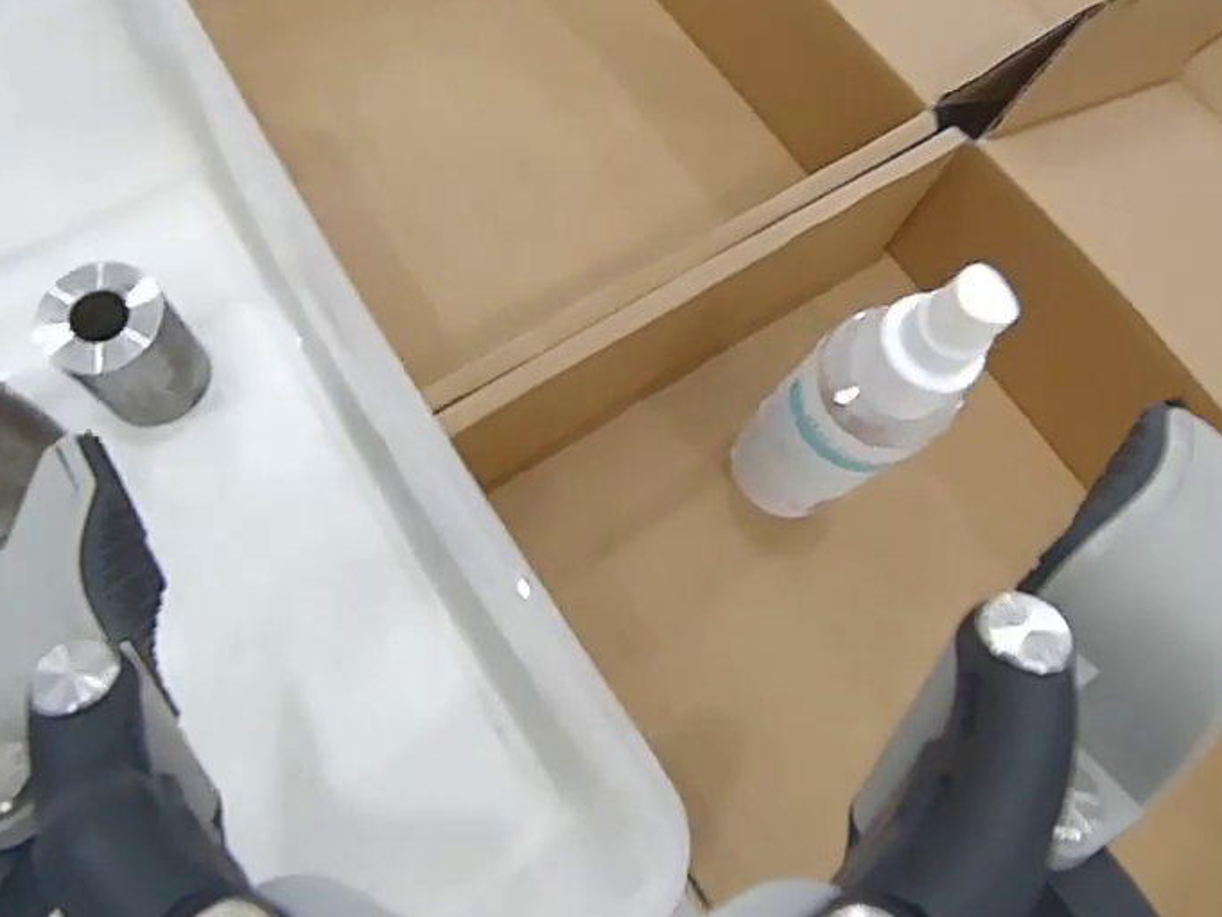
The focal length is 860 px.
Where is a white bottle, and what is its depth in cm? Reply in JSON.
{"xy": [881, 384], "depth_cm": 20.9}
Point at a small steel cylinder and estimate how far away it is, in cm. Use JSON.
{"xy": [108, 325], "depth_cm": 26.2}
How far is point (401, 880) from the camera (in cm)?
25.2
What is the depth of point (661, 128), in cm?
35.8
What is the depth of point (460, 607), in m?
0.277
